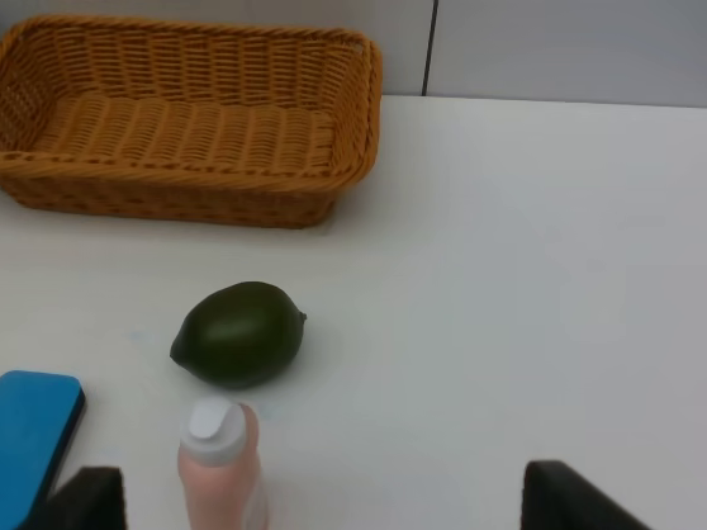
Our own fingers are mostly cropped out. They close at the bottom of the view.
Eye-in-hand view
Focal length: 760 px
Check the distance from my fingertips to the pink bottle. Round it. Say it as you would aloud.
twenty centimetres
How far is the whole avocado from where the fingertips are? Round it. Say it as you would aloud.
thirty centimetres
How far apart are the fingertips and the tan basket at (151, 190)? Round it. Say it as you would aloud.
forty-one centimetres
Operator check: the eraser left or right of TCP?
left
